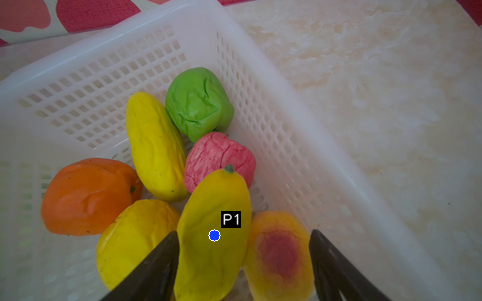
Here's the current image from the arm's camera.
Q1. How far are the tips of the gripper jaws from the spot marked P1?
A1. 0.7 inches

